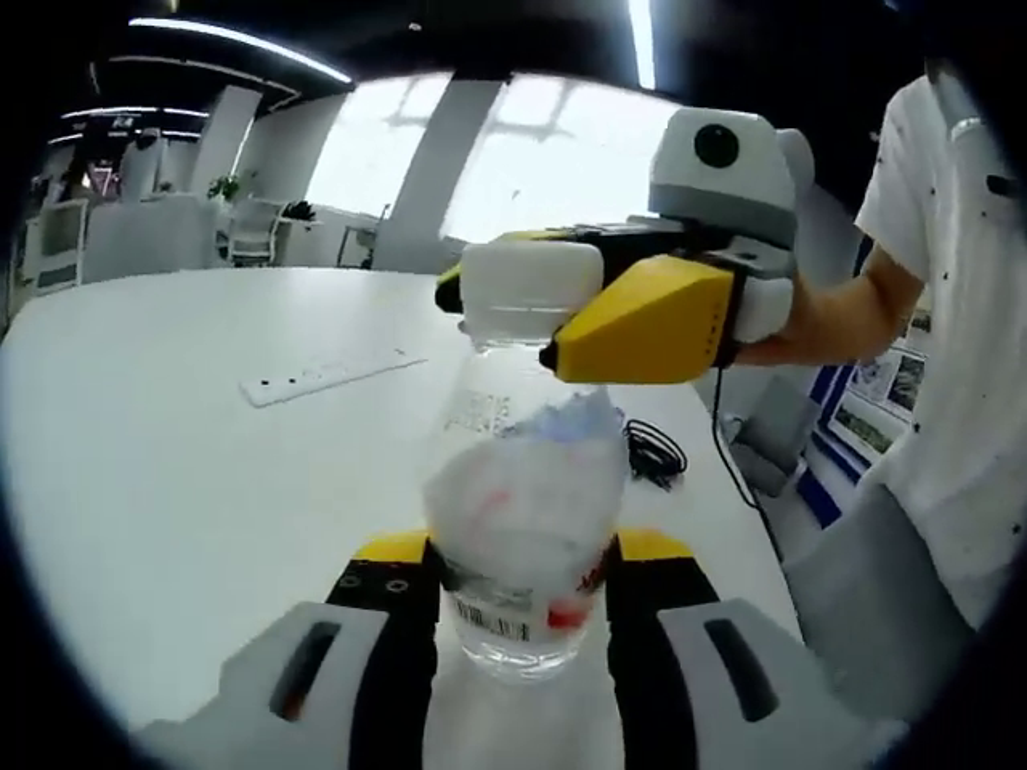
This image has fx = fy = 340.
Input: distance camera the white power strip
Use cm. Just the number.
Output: 26.1
